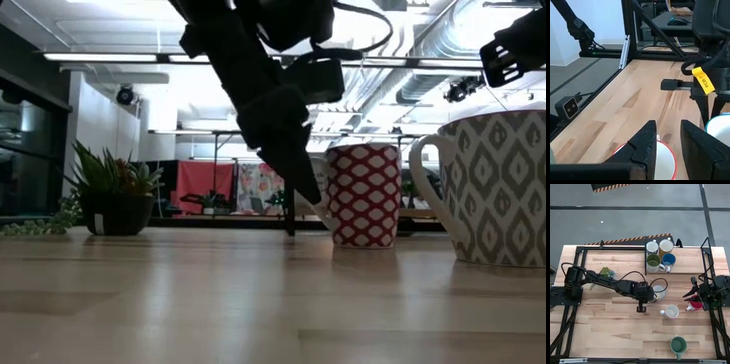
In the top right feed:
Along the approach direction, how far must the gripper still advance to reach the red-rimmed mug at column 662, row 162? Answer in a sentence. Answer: The forward distance from the fingertips along the gripper's axis to the red-rimmed mug at column 662, row 162 is 82 mm.
